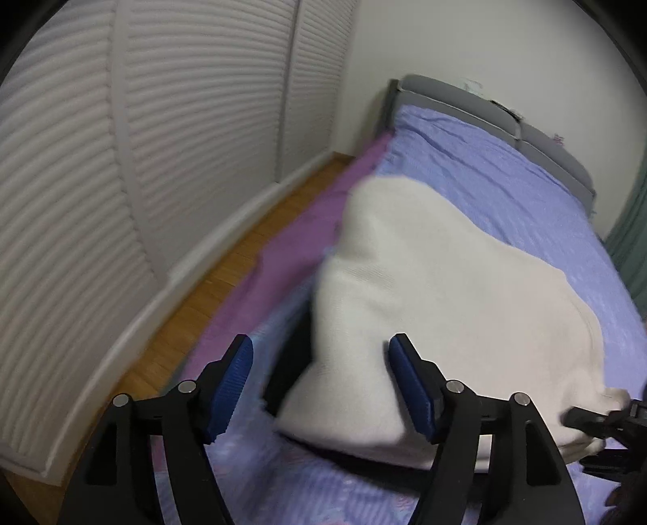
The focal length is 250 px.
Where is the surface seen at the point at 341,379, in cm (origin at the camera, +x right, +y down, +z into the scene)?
(0.8, 4.4, 9.6)

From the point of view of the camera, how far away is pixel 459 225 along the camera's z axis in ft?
0.66

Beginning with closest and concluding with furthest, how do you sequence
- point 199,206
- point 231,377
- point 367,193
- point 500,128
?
point 231,377 → point 367,193 → point 199,206 → point 500,128

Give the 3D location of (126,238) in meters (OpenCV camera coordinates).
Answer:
(-0.541, -0.099, 0.530)

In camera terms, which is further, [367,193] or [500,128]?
[500,128]

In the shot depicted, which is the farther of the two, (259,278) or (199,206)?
(199,206)

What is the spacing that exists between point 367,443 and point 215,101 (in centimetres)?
92.9

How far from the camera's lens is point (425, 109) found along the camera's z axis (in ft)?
3.46

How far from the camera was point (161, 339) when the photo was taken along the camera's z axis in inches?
29.36

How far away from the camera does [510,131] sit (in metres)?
1.13

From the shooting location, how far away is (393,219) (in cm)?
17.9

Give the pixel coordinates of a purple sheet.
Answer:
(291,259)

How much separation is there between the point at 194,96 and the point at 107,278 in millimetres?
590

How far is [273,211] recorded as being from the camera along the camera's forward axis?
1.35 meters

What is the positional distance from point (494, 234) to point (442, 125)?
0.97 metres

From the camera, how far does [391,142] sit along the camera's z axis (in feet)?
2.82

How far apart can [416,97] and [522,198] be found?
1079mm

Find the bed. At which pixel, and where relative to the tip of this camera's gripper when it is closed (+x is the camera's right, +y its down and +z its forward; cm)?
(506, 174), offset (83.9, -48.9, 69.9)

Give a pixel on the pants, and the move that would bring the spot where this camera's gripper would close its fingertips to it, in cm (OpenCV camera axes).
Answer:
(437, 291), offset (7.8, -2.3, 2.4)

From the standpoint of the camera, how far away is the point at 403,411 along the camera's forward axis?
8.5 centimetres
